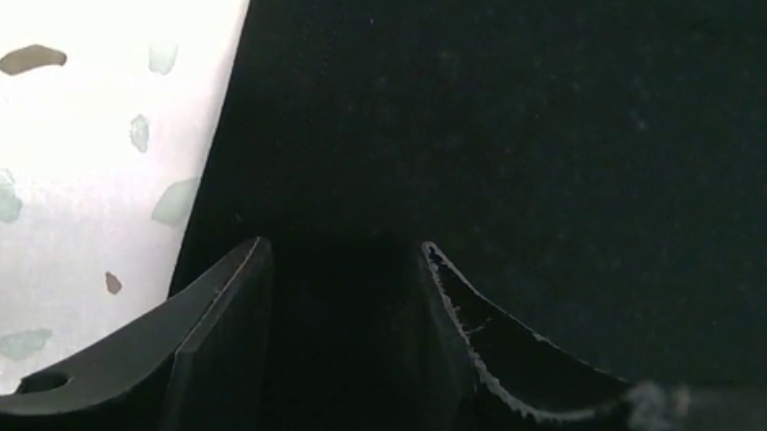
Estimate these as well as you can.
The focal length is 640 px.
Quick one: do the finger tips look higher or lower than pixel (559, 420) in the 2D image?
The finger tips are higher in the 2D image.
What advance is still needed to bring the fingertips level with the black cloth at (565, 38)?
5.4 cm or so.
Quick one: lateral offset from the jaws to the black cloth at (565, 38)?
About 6.0 cm right.
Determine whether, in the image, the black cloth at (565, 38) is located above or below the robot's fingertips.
In the image, the black cloth at (565, 38) is above the robot's fingertips.
